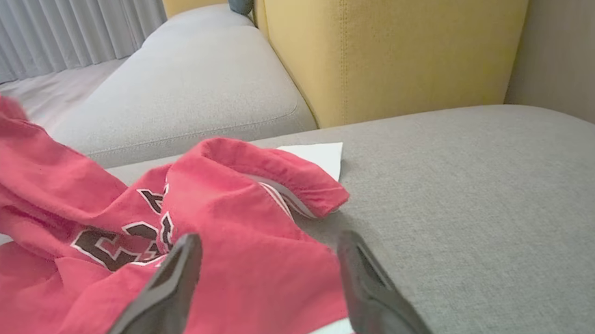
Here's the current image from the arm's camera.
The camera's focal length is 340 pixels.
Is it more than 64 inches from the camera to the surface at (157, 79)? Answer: no
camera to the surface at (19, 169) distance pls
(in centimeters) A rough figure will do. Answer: ~25 centimeters
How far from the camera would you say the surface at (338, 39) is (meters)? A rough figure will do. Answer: ~0.55 meters
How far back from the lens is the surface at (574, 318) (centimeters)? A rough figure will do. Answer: ~19 centimeters
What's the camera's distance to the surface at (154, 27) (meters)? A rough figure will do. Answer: ~3.46 meters
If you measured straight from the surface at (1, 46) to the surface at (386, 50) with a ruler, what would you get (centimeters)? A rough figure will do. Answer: ~424 centimeters
